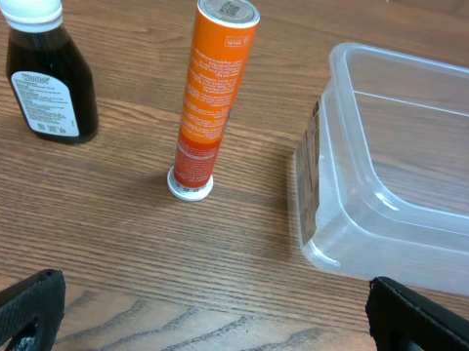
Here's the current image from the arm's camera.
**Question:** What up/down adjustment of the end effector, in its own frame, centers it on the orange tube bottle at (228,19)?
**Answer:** 73 mm up

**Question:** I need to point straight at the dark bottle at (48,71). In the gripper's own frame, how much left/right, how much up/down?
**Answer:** 99 mm left, 46 mm up

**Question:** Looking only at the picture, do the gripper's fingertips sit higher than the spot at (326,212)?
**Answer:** no

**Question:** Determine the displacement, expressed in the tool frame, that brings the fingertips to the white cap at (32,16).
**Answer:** 94 mm left, 75 mm up, 113 mm forward

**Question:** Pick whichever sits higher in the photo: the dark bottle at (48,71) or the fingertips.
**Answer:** the dark bottle at (48,71)

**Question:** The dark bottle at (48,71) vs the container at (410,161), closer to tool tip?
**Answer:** the dark bottle

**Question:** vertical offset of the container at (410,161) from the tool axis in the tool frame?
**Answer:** 49 mm down

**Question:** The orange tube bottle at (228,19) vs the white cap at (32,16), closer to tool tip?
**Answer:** the orange tube bottle

